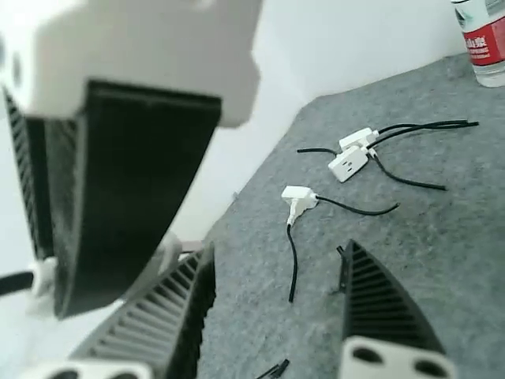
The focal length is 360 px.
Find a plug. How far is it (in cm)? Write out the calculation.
Location: (348, 162)
Edges: (334, 174), (365, 148)
Span in pixels = sqrt((365 - 334)^2 + (174 - 148)^2) = 40 px
Actual span ≈ 5.3 cm
Distance from the camera = focal length * actual span / span in pixels = 360 * 5.3 / 40 = 47.7 cm
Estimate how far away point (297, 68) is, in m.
0.773
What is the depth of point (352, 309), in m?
0.090
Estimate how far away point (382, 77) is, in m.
0.688
